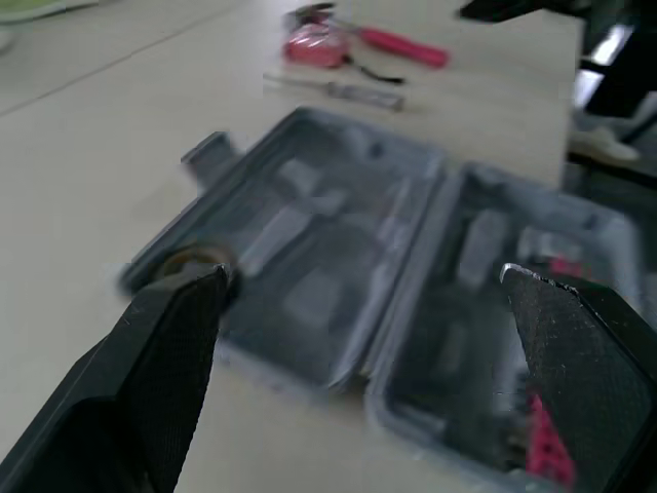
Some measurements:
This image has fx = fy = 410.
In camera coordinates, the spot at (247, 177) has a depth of 26.0 centimetres.
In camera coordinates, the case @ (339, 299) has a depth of 21.0 centimetres.
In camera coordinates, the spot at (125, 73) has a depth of 34.8 centimetres.
